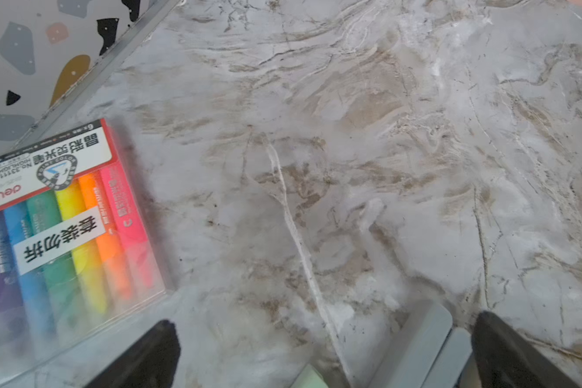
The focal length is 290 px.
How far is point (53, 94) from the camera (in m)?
0.288
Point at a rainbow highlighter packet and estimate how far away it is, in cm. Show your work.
Pixel: (69, 264)
Opposite edges: (13, 151), (83, 339)
Size in the image = sqrt((83 - 13)**2 + (339 - 151)**2) = 201 px
True size ~ 13.2 cm
Depth = focal length * true size / size in the image = 290 * 13.2 / 201 = 19.0 cm
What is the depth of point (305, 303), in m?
0.205
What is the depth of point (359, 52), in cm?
29.4
